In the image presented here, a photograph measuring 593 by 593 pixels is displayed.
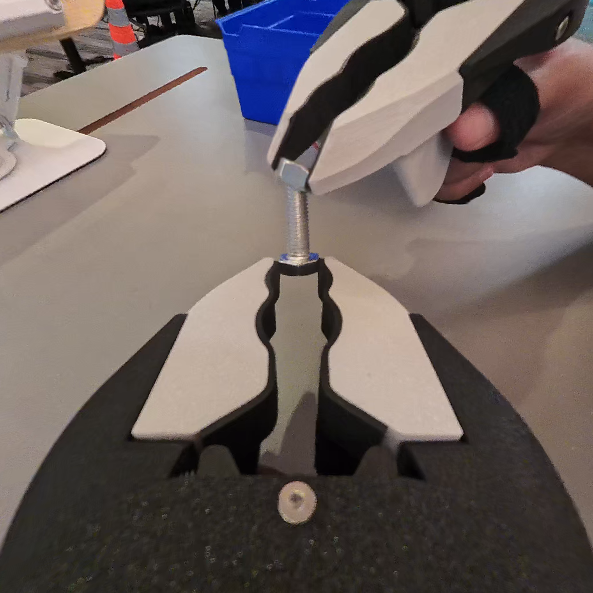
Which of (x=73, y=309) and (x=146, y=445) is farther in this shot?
(x=73, y=309)

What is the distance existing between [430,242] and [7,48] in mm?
374

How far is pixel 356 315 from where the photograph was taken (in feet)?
0.31

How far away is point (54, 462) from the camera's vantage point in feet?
0.20

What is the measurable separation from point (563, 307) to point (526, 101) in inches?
6.96

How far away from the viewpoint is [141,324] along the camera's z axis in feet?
0.72

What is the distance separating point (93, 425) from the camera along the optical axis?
0.07 metres

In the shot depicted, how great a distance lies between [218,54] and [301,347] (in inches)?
24.70

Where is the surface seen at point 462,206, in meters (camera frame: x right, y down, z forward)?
(0.161, -0.086, 0.295)

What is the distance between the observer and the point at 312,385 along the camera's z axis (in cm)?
19.2

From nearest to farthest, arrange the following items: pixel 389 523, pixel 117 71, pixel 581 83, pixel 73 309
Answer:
pixel 389 523, pixel 581 83, pixel 73 309, pixel 117 71

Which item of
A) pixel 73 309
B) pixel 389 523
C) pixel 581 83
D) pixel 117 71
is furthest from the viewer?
pixel 117 71

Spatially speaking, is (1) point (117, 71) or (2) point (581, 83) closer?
(2) point (581, 83)

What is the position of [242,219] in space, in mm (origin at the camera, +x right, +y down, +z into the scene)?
(-48, -71, 286)

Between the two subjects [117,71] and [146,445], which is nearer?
[146,445]

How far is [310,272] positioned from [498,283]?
186 millimetres

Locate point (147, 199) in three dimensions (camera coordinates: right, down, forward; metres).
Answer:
(-0.144, -0.094, 0.305)

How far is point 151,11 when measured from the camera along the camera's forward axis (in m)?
2.20

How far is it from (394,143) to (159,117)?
0.42 m

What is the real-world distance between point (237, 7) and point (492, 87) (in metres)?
4.33

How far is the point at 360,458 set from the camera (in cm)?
7.3

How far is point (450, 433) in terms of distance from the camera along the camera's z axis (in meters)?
0.06

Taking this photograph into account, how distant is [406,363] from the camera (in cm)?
7.8
